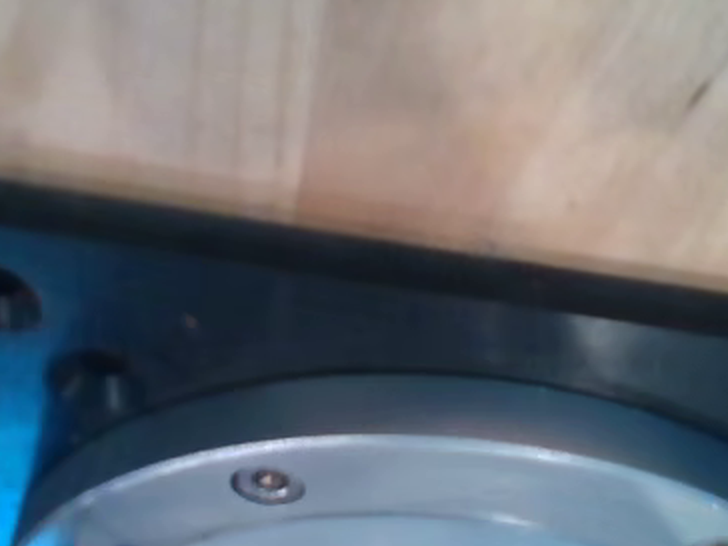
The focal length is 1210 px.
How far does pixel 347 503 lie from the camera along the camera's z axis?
0.144 m

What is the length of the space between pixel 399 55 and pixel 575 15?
16mm

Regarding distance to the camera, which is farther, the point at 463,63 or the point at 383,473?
the point at 383,473

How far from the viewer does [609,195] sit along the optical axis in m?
0.123

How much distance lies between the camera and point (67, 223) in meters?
0.125

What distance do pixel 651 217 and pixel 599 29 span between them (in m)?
0.025

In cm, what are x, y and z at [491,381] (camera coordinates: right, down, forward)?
(1.4, 1.2, 13.7)

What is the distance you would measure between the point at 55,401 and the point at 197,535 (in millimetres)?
25

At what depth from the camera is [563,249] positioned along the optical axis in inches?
5.09

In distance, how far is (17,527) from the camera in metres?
0.163

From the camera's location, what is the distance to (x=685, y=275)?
0.432 ft

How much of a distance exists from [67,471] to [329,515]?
0.113ft

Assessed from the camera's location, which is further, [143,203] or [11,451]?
[11,451]

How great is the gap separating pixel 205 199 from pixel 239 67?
0.060 ft

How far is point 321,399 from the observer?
137 mm

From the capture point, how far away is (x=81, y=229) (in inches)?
4.90

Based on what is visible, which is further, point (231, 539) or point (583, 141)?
point (231, 539)

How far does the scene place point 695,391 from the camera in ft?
0.453

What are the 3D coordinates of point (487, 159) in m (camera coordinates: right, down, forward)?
(0.012, -0.011, 0.120)

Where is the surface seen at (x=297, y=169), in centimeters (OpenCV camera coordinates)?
(-0.7, -1.0, 12.3)
